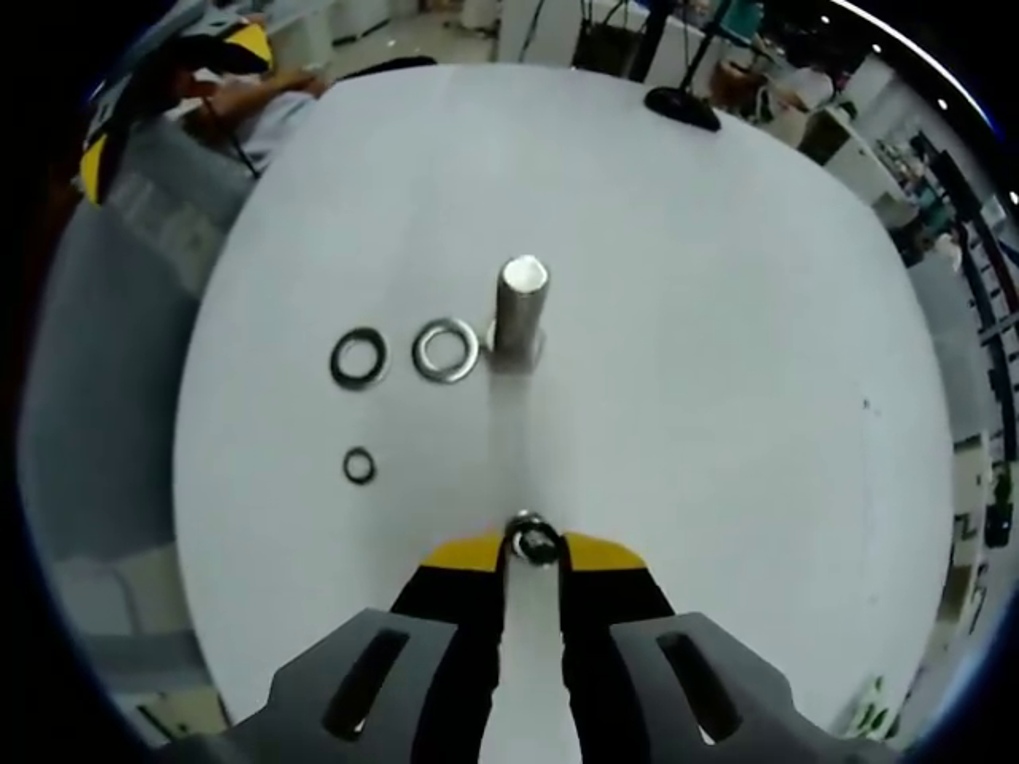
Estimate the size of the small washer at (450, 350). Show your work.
True span ~ 3.5 cm
Opposite edges: (413, 350), (478, 350)
Apparent span = 478 - 413 = 65 px
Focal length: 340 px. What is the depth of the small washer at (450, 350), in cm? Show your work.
Depth = focal length * true span / apparent span = 340 * 3.5 / 65 = 18.3 cm
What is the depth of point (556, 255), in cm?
19.7
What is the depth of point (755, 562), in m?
0.153
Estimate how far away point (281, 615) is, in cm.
12.1
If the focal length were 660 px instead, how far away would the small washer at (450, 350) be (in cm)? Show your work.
Depth = focal length * true span / apparent span = 660 * 3.5 / 65 = 35.5 cm
